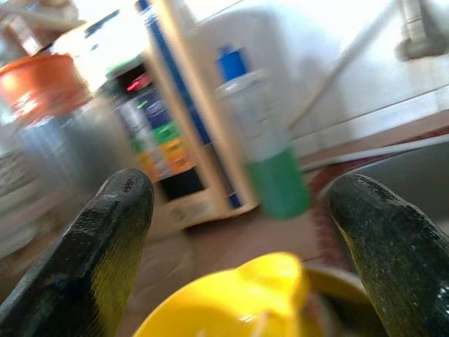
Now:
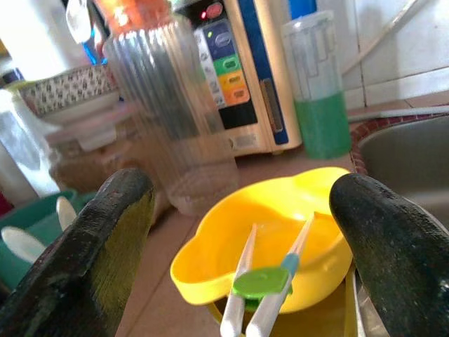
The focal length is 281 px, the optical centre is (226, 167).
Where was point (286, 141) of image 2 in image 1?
[241, 204]
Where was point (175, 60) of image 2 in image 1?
[96, 141]
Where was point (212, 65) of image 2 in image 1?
[149, 136]
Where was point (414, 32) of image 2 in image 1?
[352, 77]
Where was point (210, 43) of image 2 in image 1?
[143, 114]
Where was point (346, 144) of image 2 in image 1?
[304, 200]
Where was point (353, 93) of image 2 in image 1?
[308, 139]
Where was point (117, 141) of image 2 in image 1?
[38, 240]
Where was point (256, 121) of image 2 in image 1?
[205, 188]
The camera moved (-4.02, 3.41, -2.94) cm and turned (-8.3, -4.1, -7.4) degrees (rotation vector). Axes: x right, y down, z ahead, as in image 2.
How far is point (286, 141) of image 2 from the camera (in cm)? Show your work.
Same point in image 1: (241, 204)
Lens distortion: small
Without the rotation = (241, 204) rotated by (8.3, 4.1, 7.4) degrees = (259, 166)
Disparity in x = 259 - 286 = -27 px
Pixels from centre = 259 - 226 = 33 px
Depth = (focal length × move right - pixels from centre × move ahead) / disparity = (281 × (-4.02) - 33 × (-2.94)) / (-27) = (-1129.62 - (-97.02)) / (-27) = -1032.6 / (-27) = 38.2 cm
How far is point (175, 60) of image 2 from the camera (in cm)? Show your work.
Same point in image 1: (96, 141)
Lens distortion: small
Without the rotation = (96, 141) rotated by (8.3, 4.1, 7.4) degrees = (123, 85)
Disparity in x = 123 - 175 = -52 px
Pixels from centre = 123 - 226 = -103 px
Depth = (focal length × move right - pixels from centre × move ahead) / disparity = (281 × (-4.02) - (-103) × (-2.94)) / (-52) = (-1129.62 - 302.82) / (-52) = -1432.44 / (-52) = 27.5 cm
